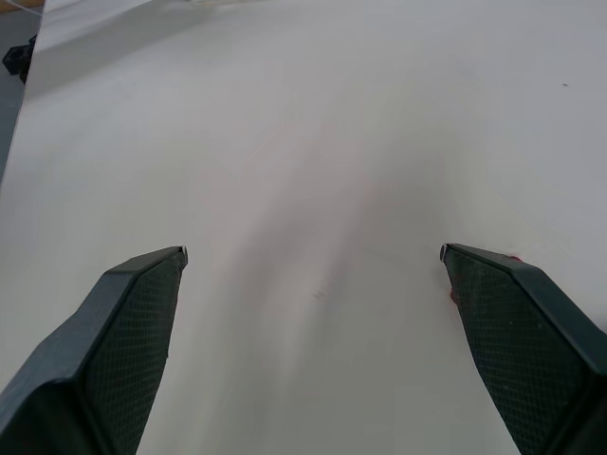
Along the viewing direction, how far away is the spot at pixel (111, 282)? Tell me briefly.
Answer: The distance from the camera to the spot at pixel (111, 282) is 6.9 centimetres.
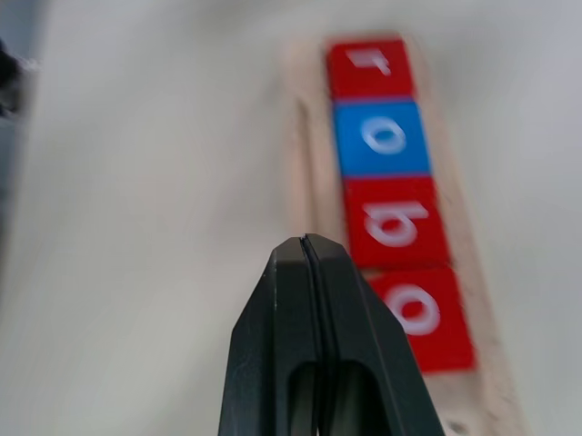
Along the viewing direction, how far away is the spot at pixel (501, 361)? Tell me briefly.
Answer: The distance from the camera to the spot at pixel (501, 361) is 11.0 centimetres.
